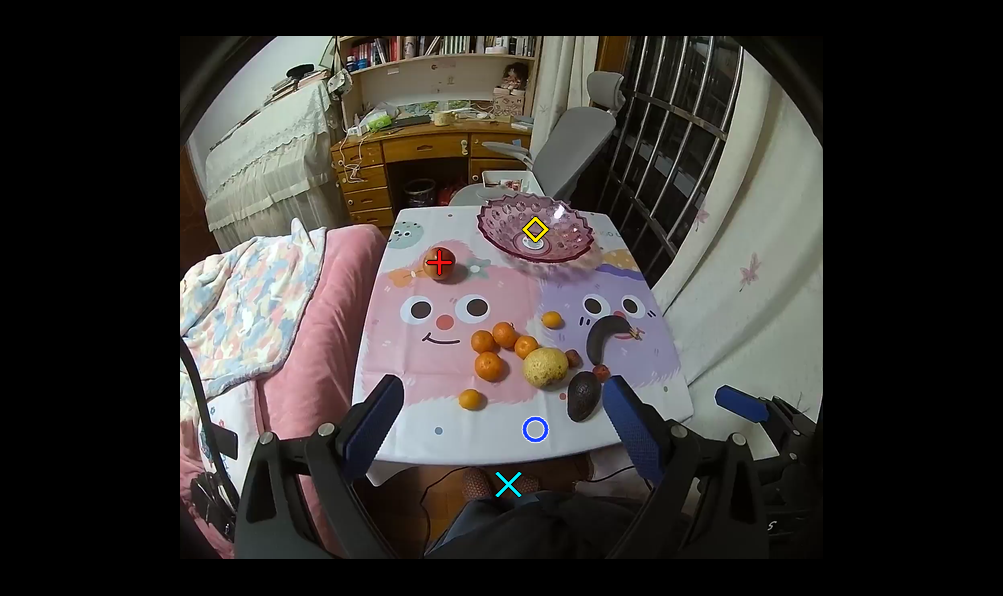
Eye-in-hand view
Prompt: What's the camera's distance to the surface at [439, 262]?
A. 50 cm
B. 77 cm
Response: A.

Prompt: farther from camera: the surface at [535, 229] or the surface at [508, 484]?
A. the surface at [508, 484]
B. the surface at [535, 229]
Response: A.

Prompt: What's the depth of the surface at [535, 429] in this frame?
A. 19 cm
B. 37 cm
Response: B.

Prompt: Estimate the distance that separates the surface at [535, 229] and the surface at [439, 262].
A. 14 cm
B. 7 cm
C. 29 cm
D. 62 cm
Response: C.

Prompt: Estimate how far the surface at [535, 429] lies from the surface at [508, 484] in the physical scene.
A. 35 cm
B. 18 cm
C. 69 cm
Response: C.

